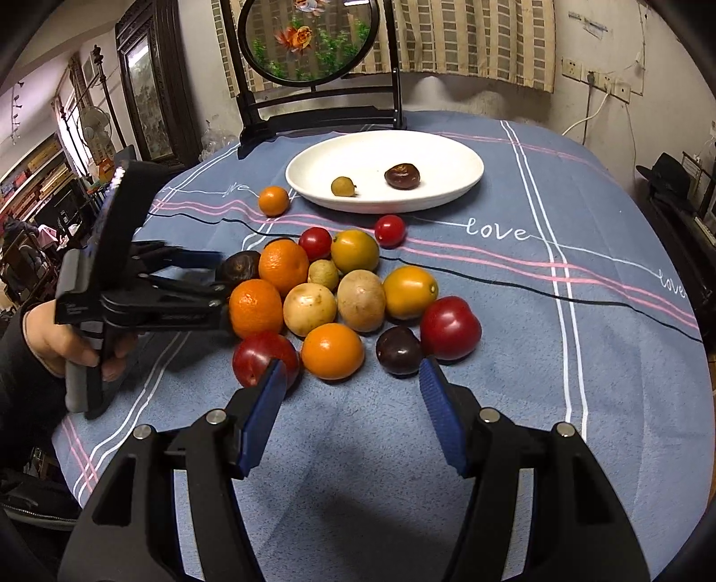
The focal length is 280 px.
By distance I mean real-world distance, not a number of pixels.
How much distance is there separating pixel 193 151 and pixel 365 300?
5.472 ft

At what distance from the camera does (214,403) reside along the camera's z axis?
16.3cm

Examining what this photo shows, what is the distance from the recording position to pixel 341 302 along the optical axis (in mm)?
183

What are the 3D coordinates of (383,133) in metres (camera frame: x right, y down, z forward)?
(0.048, -0.266, 0.403)

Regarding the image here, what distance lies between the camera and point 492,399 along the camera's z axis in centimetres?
14.5

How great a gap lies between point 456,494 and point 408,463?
3.4 centimetres

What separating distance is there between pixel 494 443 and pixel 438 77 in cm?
119.3

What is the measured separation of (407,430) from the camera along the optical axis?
143 mm

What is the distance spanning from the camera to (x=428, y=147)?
1.222 feet

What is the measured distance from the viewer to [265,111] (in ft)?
3.759

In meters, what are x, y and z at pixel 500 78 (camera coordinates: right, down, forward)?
(0.486, -0.711, 0.607)

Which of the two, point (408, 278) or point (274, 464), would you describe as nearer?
point (274, 464)

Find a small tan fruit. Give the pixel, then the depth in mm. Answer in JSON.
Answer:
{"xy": [343, 186], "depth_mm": 290}

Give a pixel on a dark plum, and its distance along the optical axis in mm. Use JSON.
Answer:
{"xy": [398, 349], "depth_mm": 157}

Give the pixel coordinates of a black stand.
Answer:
(309, 40)

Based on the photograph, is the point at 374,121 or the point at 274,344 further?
the point at 374,121

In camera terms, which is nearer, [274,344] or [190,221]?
[274,344]

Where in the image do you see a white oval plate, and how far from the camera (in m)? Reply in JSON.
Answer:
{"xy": [304, 178], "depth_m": 0.347}

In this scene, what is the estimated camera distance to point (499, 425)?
2.68 inches

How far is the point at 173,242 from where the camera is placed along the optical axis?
0.318 m

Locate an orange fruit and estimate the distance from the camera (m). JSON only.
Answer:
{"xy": [332, 352], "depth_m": 0.154}

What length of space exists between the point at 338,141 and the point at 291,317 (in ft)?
1.117

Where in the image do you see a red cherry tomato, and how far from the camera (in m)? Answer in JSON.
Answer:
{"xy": [389, 230], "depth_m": 0.242}
